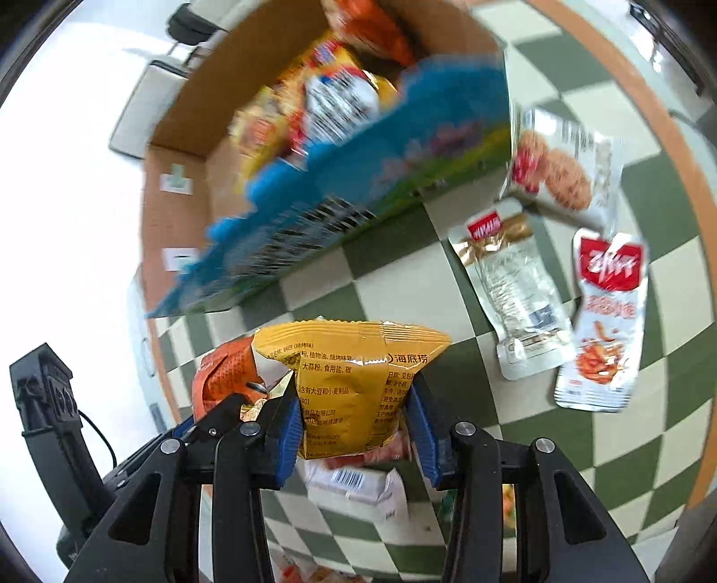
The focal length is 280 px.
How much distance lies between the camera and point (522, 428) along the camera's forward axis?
185 mm

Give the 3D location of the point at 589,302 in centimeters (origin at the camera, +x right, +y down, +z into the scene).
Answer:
(17.7, -0.3, 15.3)

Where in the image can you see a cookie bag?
(564, 170)

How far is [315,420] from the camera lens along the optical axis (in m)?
0.103

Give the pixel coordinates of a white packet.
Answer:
(353,484)

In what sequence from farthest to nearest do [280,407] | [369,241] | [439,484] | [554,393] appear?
[369,241] → [554,393] → [280,407] → [439,484]

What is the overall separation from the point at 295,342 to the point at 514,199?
0.628ft

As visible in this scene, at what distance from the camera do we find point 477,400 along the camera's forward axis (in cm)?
20.6

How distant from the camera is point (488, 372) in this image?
0.658 ft

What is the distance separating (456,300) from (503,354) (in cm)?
5.8

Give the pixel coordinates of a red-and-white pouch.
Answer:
(604, 323)

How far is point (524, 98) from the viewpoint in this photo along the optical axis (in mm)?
146

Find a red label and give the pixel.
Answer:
[485,226]

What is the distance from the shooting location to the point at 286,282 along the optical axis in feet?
0.983

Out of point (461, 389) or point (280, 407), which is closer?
point (280, 407)

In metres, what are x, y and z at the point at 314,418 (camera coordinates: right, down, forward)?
(-0.016, 0.044, 0.102)

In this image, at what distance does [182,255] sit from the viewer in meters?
0.312

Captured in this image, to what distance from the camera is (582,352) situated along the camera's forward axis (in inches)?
6.13

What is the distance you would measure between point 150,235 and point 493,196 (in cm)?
38.7

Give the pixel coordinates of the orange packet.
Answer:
(222,372)

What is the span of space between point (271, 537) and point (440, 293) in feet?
1.787

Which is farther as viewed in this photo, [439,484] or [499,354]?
[499,354]
